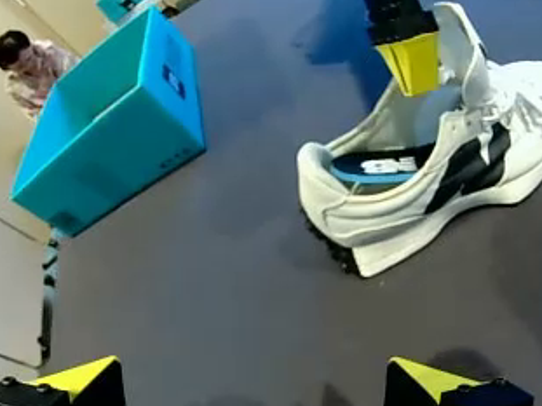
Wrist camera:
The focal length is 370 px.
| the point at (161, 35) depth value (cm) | 59 |
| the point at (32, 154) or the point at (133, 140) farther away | point at (32, 154) |
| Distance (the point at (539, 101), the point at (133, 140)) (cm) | 47 |
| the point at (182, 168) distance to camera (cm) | 53 |
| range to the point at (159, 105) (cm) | 44 |
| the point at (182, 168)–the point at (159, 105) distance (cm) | 11 |
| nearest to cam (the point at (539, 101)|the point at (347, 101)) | point at (539, 101) |
